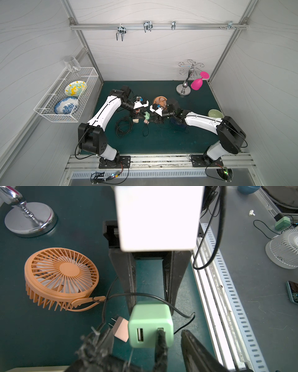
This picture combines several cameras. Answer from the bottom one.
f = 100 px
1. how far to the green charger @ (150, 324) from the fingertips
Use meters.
0.011
